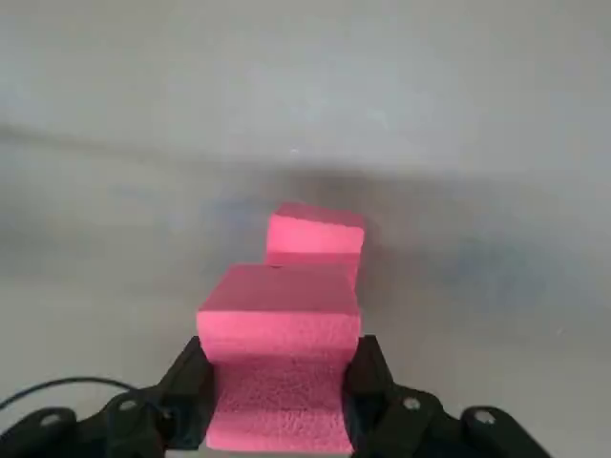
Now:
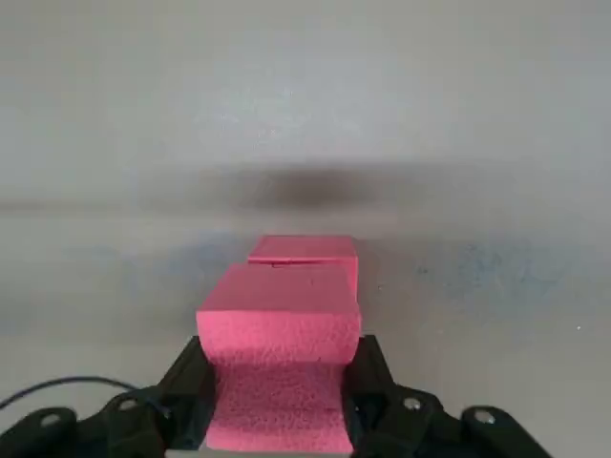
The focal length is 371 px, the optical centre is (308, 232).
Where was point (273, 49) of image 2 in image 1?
[326, 43]
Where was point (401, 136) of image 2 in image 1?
[424, 140]
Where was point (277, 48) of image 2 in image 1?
[330, 43]
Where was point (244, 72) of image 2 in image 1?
[298, 60]
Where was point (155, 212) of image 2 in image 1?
[197, 167]
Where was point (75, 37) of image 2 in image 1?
[159, 4]
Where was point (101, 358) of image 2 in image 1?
[126, 286]
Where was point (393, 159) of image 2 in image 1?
[413, 159]
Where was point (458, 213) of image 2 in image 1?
[462, 217]
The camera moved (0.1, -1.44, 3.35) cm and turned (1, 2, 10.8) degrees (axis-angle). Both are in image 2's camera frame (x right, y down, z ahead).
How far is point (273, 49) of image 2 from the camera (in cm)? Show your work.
In image 1: (326, 43)
Lens distortion: small
With the camera's turn undone = (326, 43) rotated by (-1, -2, -10.8) degrees = (278, 52)
Disparity in x = 278 - 273 = 5 px, too small to triangulate
Depth by eye: about 23.7 cm
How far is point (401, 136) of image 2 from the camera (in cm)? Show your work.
In image 1: (424, 140)
Lens distortion: small
With the camera's turn undone = (424, 140) rotated by (-1, -2, -10.8) degrees = (391, 129)
Disparity in x = 391 - 401 = -10 px
Pixels from centre = 391 - 308 = 83 px
Depth = (focal length * move right - pixels from centre * move ahead) / disparity = (371 * 0.1 - 83 * 3.35) / (-10) = (37.1 - 278.05) / (-10) = -240.95 / (-10) = 24.1 cm
